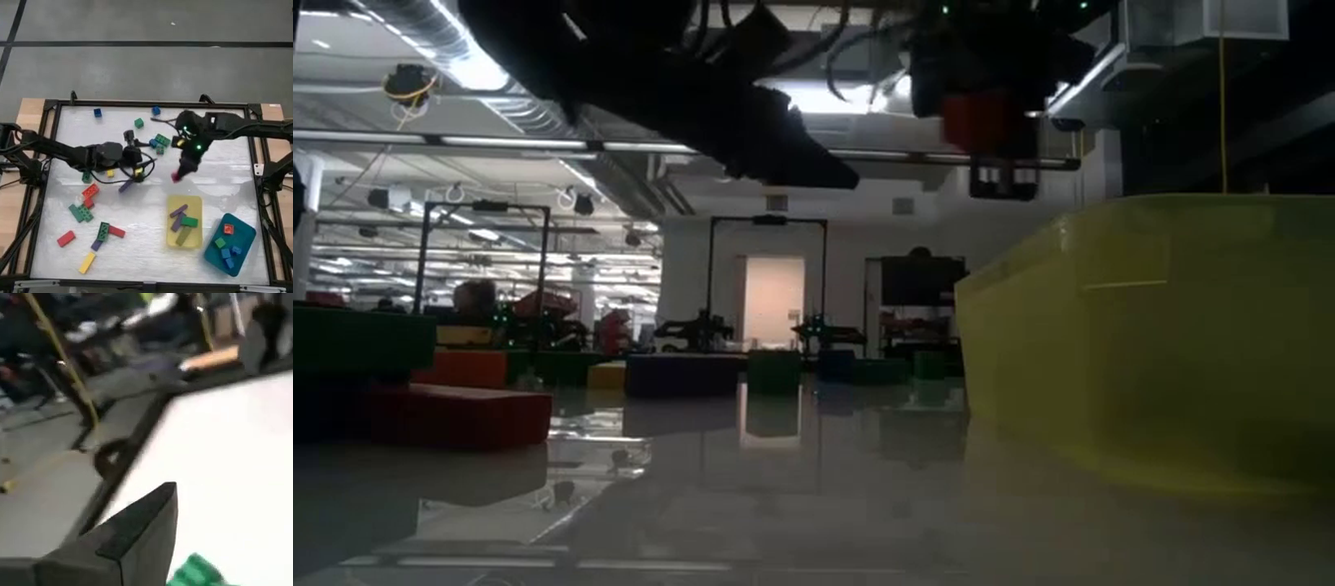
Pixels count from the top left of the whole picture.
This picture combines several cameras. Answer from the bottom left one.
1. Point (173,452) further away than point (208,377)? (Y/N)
N.
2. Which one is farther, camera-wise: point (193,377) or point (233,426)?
Point (193,377).
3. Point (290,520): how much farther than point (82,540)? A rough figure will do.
0.21 metres.
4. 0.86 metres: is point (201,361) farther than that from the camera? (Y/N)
N.
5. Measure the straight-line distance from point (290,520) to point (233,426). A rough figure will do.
0.20 metres.
